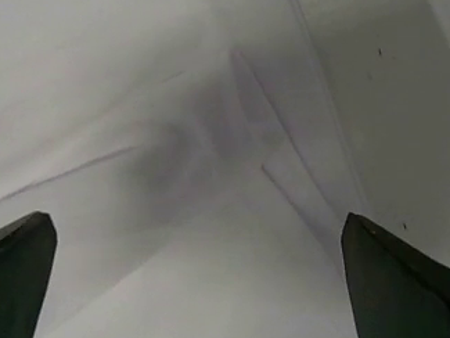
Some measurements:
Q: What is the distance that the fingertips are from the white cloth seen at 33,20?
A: 0.095 m
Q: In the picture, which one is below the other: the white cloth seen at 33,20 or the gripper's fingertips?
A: the gripper's fingertips
